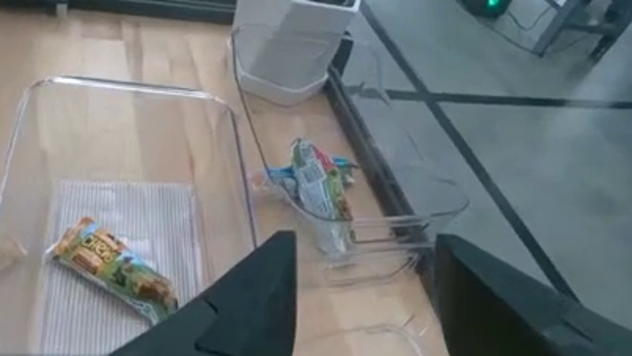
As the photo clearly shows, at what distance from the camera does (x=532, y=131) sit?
281.2cm

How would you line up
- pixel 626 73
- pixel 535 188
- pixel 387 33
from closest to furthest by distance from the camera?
pixel 535 188, pixel 387 33, pixel 626 73

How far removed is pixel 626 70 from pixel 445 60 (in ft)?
6.388

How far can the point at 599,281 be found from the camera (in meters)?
2.051

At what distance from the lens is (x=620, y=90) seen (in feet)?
12.097

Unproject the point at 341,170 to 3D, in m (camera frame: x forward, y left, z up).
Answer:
(0.552, -0.028, 0.008)

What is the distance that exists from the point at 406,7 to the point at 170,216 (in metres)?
3.432

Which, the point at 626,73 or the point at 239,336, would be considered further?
the point at 626,73

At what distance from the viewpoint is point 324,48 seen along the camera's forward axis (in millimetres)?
605

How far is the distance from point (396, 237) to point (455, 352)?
1.337ft

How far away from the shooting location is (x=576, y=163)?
2700 mm

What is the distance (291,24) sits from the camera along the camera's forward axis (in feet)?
1.829

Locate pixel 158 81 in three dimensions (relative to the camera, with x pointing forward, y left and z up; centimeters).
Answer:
(60.3, 18.8, 11.5)

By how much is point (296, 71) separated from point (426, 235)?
25.8 cm

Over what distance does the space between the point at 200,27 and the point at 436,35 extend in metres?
2.909

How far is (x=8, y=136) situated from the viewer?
18.72 inches

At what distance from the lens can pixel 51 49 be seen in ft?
1.905

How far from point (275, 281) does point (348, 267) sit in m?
0.423

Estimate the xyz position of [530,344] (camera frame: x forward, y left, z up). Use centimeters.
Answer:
(6.6, -2.8, -2.2)

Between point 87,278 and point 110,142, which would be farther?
point 110,142

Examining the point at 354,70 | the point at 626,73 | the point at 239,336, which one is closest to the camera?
the point at 239,336

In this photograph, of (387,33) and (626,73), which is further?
(626,73)

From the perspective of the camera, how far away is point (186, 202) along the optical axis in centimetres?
48.8
